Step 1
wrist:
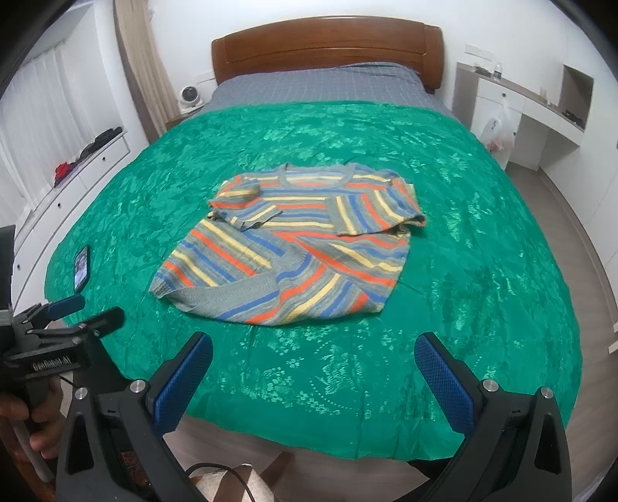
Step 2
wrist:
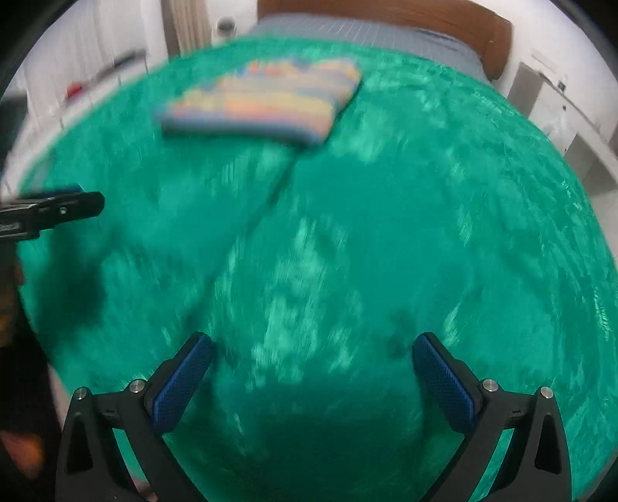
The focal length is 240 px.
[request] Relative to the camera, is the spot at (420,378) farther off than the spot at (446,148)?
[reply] no
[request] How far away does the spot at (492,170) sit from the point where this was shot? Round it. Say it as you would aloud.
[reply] nineteen centimetres
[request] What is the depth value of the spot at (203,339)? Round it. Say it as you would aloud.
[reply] nine centimetres
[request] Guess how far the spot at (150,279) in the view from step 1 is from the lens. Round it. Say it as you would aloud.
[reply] thirty-seven centimetres
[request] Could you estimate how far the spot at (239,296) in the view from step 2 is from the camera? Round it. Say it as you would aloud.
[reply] eleven centimetres
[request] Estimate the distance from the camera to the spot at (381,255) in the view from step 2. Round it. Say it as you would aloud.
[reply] thirteen centimetres
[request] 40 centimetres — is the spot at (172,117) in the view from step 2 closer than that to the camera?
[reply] yes
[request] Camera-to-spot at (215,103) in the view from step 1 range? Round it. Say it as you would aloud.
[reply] one hundred twenty-three centimetres
